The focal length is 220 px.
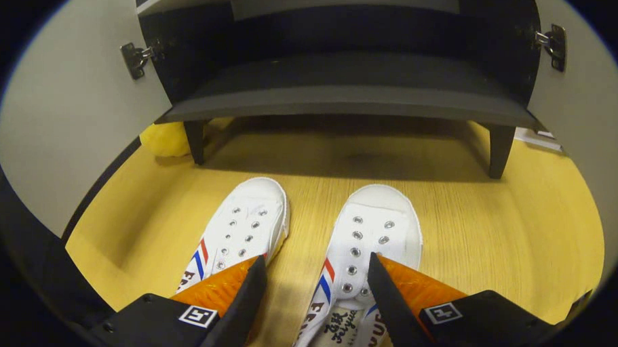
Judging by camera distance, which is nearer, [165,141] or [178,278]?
[178,278]

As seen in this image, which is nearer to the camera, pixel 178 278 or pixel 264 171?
pixel 178 278

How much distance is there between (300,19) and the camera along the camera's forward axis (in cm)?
33.3

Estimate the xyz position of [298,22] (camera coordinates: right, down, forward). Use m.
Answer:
(-0.025, -0.346, 0.339)

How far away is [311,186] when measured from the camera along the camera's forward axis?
0.888 feet

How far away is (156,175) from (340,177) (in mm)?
330

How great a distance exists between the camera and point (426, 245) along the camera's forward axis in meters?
0.19

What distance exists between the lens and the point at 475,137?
291 mm

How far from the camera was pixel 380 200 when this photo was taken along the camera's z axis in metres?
0.20

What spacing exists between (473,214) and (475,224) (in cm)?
1.6

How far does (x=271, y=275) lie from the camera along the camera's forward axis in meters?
0.19

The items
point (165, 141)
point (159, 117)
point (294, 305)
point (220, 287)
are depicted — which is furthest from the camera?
point (165, 141)

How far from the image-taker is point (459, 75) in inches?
8.09

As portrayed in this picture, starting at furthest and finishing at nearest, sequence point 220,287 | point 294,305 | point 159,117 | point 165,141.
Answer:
point 165,141 → point 159,117 → point 294,305 → point 220,287

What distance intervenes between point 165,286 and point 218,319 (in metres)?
0.19

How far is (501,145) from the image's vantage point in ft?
0.65

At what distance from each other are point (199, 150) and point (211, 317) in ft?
0.99

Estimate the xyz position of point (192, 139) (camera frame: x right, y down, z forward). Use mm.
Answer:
(-183, -58, 302)

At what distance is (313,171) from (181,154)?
240 mm

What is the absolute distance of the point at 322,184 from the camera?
27.2 centimetres

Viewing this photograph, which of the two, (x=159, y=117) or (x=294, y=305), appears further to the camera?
(x=159, y=117)

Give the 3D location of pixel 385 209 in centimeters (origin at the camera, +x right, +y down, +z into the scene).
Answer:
(7.3, 3.9, 19.7)

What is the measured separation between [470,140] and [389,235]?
0.26m
